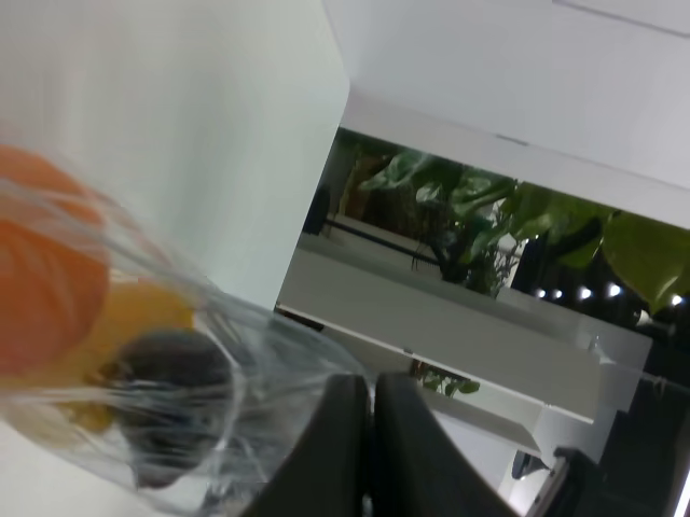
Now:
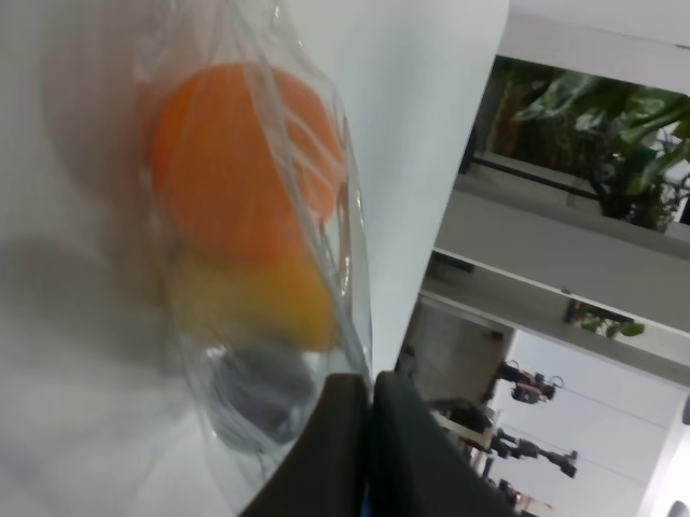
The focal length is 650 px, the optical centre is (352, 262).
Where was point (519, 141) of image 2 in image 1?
[368, 206]
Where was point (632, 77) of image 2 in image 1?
[460, 158]
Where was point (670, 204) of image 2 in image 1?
[501, 270]
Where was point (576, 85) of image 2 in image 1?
[416, 161]
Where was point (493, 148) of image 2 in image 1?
[345, 211]
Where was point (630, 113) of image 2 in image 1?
[461, 190]
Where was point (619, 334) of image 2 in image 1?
[457, 391]
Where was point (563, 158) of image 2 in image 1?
[408, 225]
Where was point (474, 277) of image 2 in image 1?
[324, 336]
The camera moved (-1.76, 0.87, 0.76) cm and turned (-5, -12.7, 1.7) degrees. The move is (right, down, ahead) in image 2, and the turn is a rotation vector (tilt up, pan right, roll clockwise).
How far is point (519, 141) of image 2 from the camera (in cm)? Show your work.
In image 1: (368, 206)
Lens distortion: small
Without the rotation = (368, 206) rotated by (5, 12.7, -1.7) degrees = (514, 143)
Disparity in x = 514 - 519 = -5 px, too small to triangulate
Depth ≈ 435.9 cm
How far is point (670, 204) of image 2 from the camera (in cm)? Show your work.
In image 1: (501, 270)
Lens distortion: small
Without the rotation = (501, 270) rotated by (5, 12.7, -1.7) degrees = (664, 204)
Disparity in x = 664 - 670 = -6 px, too small to triangulate
Depth ≈ 386.9 cm
